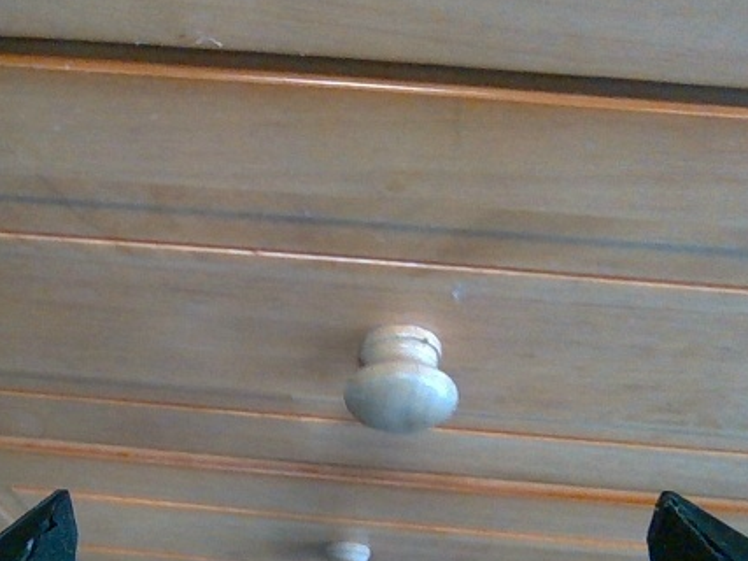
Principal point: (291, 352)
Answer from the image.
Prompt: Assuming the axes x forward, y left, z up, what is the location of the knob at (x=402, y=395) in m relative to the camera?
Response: (0.154, -0.024, -0.009)

